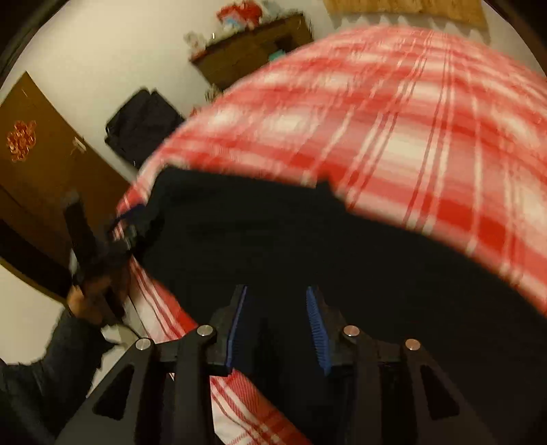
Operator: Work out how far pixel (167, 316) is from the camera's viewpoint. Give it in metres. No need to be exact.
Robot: Depth: 0.19 m.
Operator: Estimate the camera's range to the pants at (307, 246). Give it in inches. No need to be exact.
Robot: 6 in.
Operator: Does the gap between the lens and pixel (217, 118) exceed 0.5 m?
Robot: Nope
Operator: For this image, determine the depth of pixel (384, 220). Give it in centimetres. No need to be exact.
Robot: 14 cm.
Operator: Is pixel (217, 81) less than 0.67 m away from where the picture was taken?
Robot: Nope
